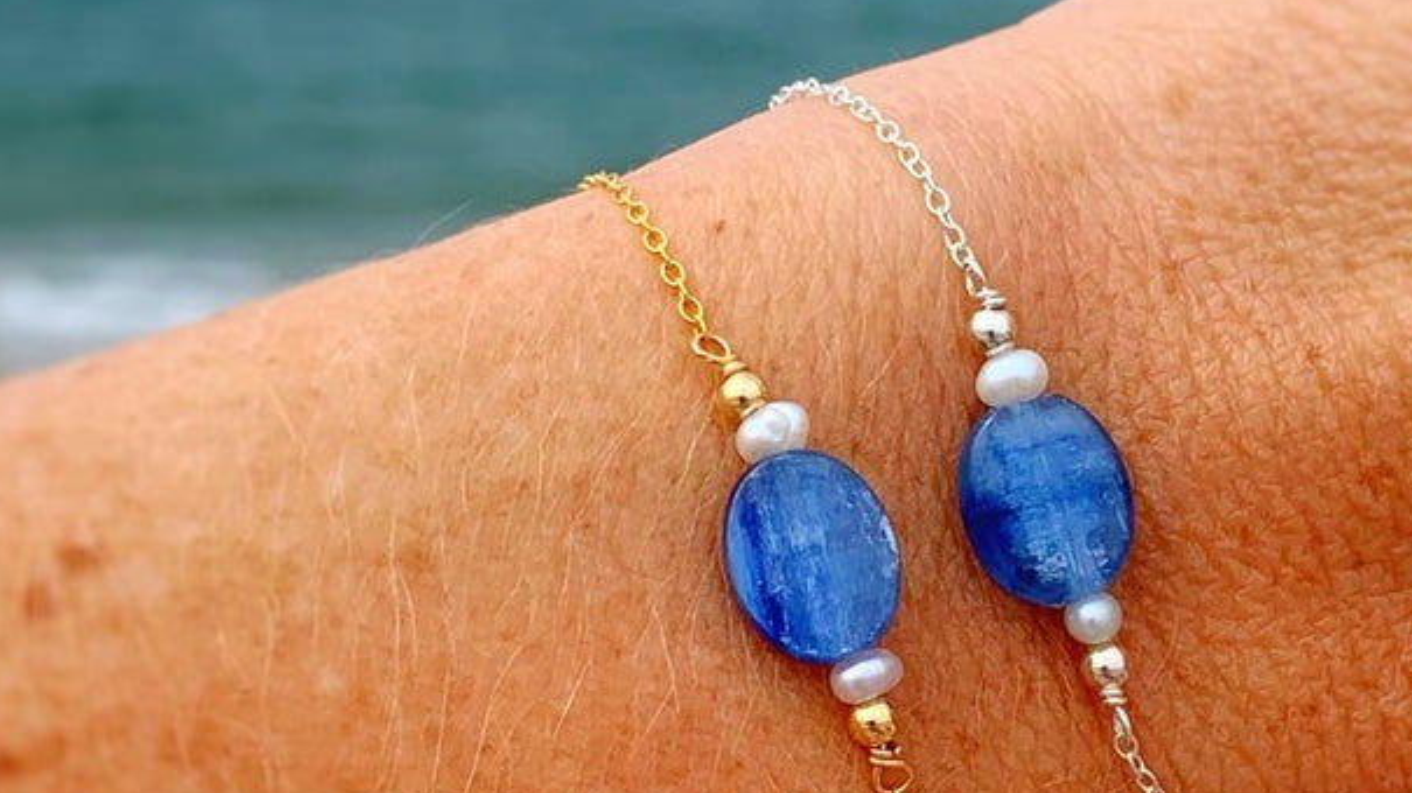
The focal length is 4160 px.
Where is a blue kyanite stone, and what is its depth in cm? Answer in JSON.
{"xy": [813, 556], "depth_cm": 23.7}
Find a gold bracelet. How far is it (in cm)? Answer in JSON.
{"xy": [836, 626], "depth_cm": 23.6}
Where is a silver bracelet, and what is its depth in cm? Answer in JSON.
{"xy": [1044, 509], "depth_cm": 24.2}
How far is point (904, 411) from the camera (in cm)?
24.9
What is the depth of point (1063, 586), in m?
0.242
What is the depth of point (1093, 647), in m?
0.245
